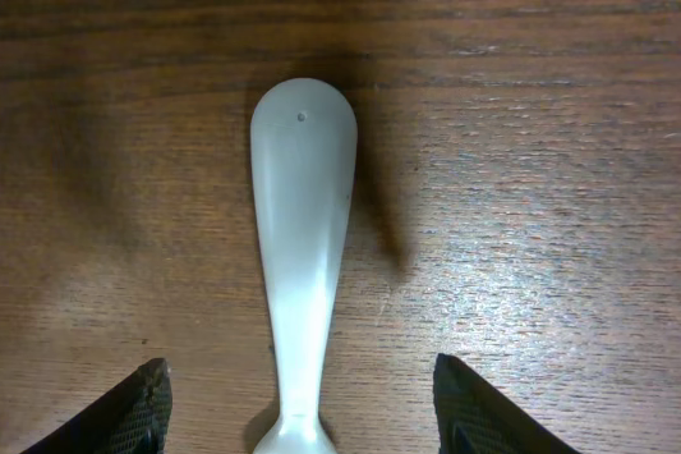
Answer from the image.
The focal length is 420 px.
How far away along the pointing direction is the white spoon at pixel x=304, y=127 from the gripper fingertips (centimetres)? 1.2
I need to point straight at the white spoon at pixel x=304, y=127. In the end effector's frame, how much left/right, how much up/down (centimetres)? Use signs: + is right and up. (0.3, 5.5)
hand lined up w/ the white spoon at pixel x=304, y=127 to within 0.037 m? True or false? false
